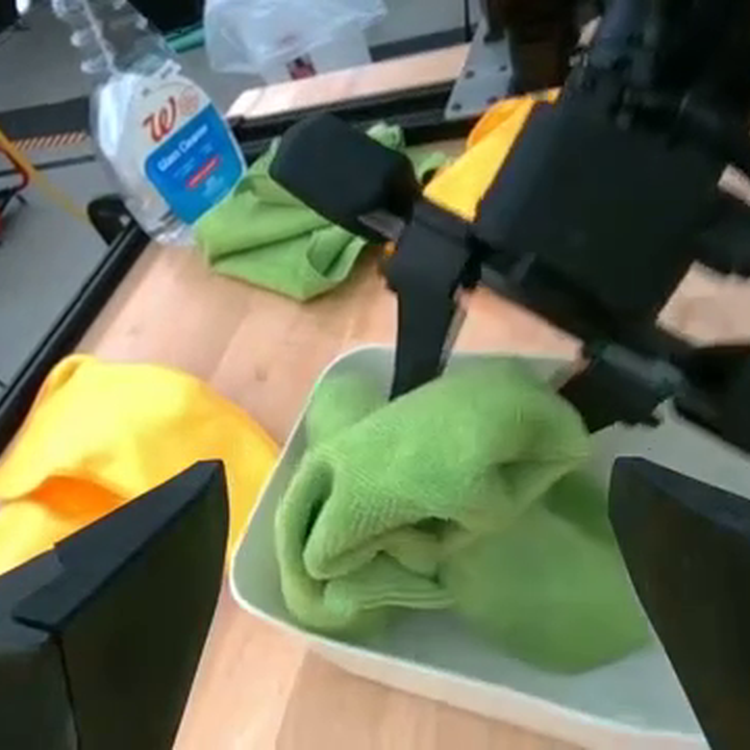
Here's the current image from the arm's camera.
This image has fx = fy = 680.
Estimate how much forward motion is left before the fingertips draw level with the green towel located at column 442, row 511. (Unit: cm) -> 8.9
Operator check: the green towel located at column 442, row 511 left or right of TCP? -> right
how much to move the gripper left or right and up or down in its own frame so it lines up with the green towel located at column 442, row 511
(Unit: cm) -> 1.8 to the right; 5.5 down
